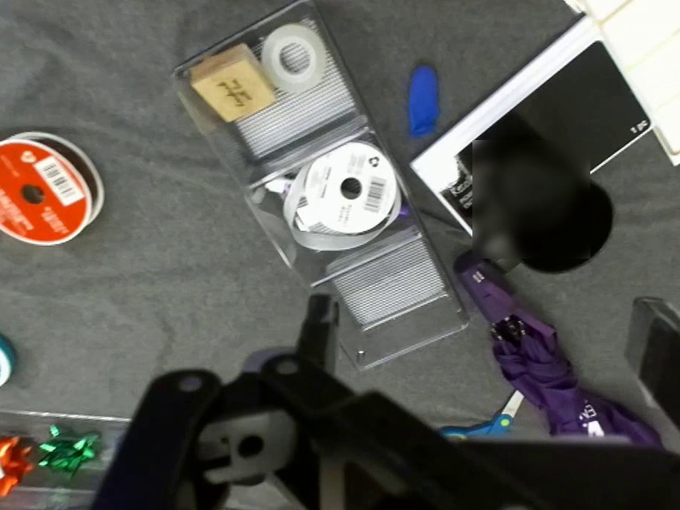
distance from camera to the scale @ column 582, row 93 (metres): 0.472
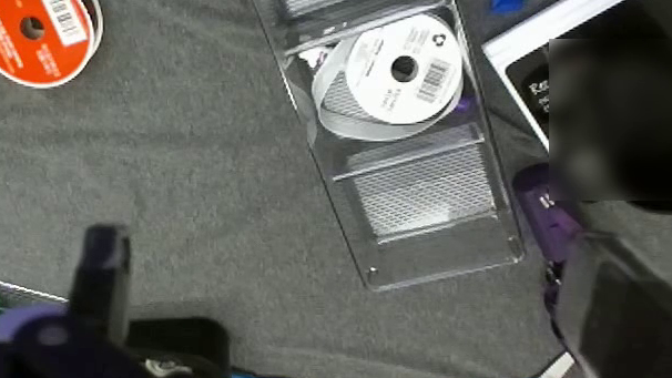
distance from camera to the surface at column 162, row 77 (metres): 0.661
